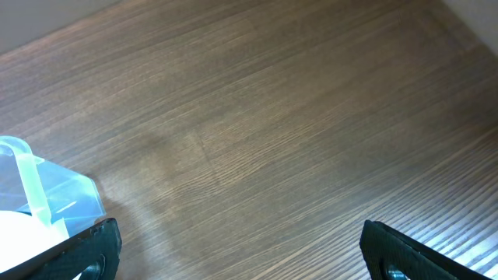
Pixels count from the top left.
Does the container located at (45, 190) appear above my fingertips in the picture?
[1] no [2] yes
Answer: [2] yes
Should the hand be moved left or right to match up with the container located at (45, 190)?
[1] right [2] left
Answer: [2] left
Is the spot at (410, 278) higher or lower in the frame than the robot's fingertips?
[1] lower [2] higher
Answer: [1] lower
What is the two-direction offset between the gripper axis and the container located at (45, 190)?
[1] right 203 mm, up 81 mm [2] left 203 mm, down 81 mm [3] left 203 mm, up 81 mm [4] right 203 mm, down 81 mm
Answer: [2] left 203 mm, down 81 mm
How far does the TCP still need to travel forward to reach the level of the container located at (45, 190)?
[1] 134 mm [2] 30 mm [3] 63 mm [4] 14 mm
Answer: [1] 134 mm
